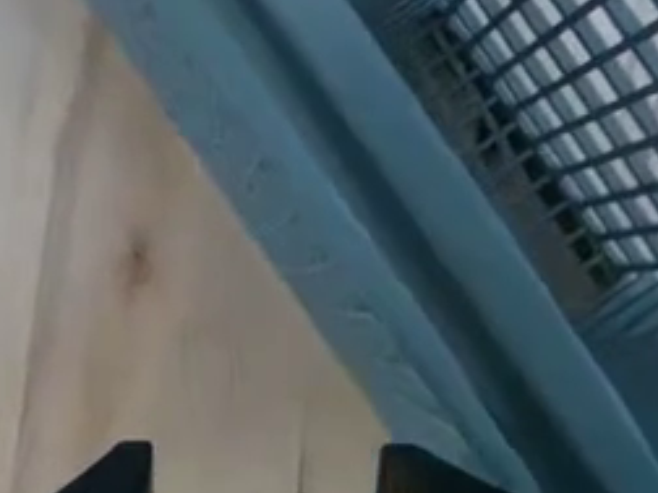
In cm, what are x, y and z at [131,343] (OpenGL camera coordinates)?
(-6.9, -3.3, -28.7)

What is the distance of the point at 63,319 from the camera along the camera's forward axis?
28.3 centimetres

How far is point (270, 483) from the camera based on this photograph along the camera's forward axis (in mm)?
294

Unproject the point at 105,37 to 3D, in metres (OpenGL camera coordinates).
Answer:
(-0.078, 0.073, -0.294)

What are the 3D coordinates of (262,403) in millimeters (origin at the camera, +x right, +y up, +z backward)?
(-24, -55, -295)

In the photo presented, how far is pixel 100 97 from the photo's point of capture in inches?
11.52

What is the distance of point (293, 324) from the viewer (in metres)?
0.299

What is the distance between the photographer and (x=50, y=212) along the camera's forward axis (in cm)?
28.5

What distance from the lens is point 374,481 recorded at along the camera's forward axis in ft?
0.304

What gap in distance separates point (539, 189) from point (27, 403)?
18.8 centimetres

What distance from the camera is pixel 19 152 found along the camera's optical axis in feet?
0.934

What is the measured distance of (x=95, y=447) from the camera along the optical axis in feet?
0.927

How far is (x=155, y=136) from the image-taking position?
29.5 cm

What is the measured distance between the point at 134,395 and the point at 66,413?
2.5cm
